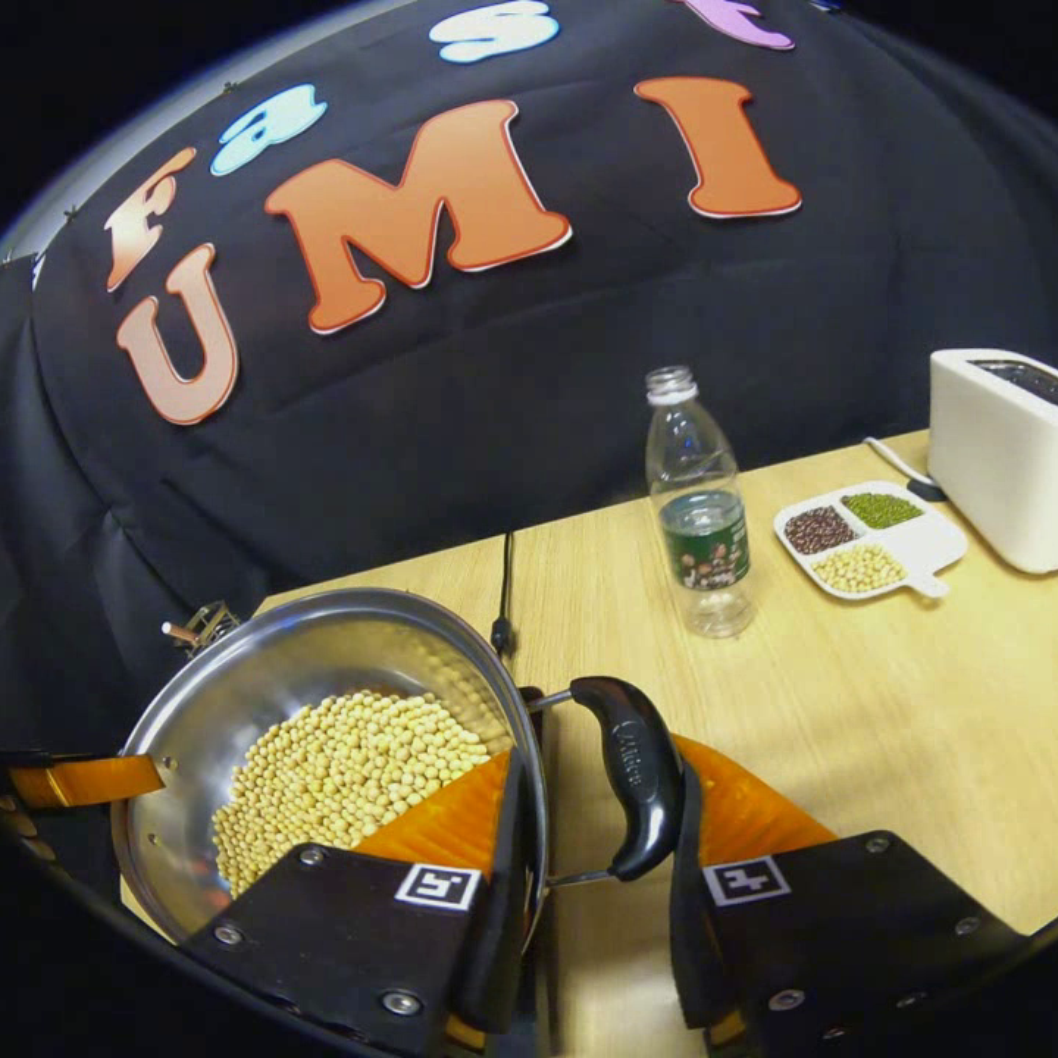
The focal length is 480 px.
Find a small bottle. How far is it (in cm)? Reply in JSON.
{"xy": [689, 453], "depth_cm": 28.1}
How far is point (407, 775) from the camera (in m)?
0.19
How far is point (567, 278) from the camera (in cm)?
47.0
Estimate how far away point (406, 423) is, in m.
0.59
